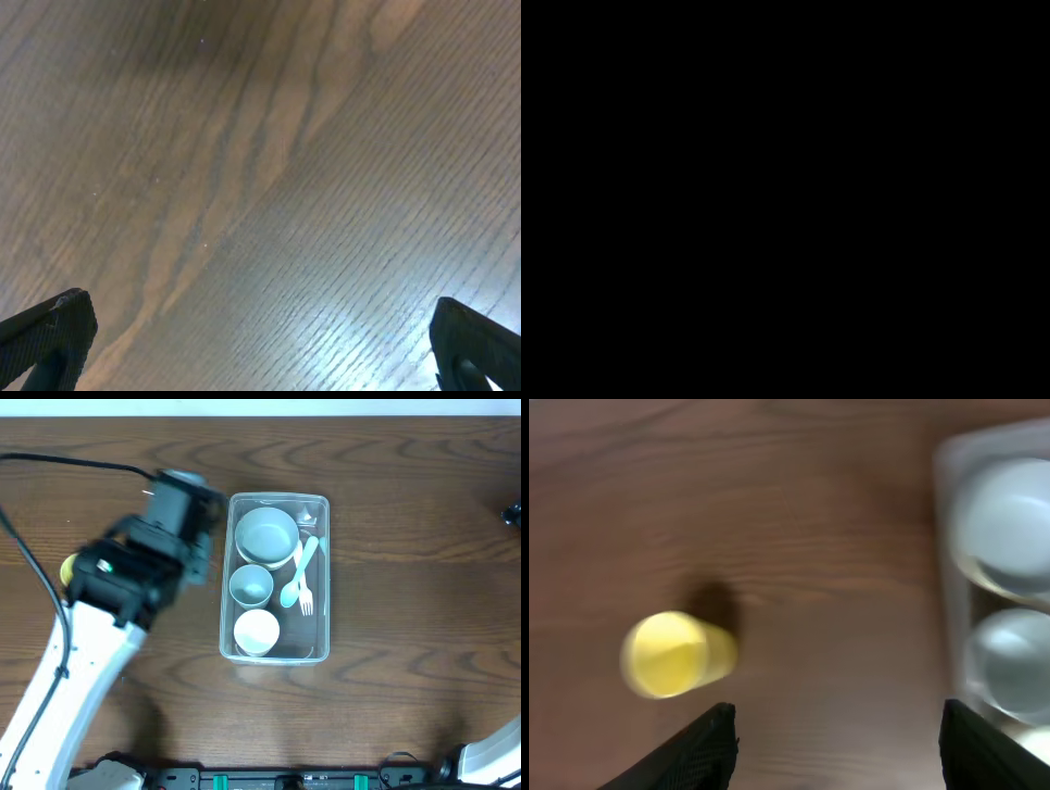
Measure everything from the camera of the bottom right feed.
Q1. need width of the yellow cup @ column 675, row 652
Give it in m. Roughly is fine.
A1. It measures about 0.08 m.

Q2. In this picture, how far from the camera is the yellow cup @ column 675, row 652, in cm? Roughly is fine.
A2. Approximately 36 cm.

